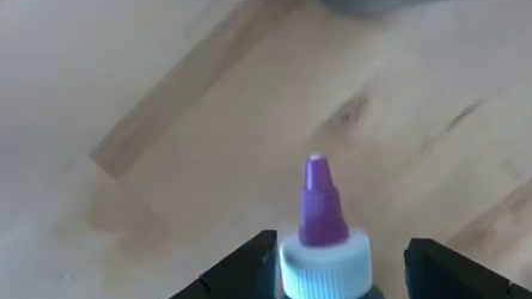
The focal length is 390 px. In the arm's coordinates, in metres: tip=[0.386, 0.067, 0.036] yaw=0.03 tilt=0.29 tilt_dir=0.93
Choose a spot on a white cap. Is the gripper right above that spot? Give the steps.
White cap: at (325, 272)
Spot straight below the gripper: (345, 249)
Gap right in the image ≈ -0.007 m
Gap up in the image ≈ -0.003 m
Image right, in the arm's axes = (cos(yaw), sin(yaw)) = (cos(0.03), sin(0.03)) = (1.000, 0.030)
Image up, in the arm's axes = (-sin(yaw), cos(yaw)) = (-0.030, 1.000)
Move = gap right × image right + gap up × image up = -0.007 × (1.000, 0.030) + (-0.003) × (-0.030, 1.000) = (-0.007, -0.003) m
Target = tip + move = (0.386, 0.067) + (-0.007, -0.003) = (0.379, 0.064) m
Distance to move = √((-0.007)² + (-0.003)²) = 0.008 m
Lined up (within 0.02 m)? 0.008 < 0.02, so yes
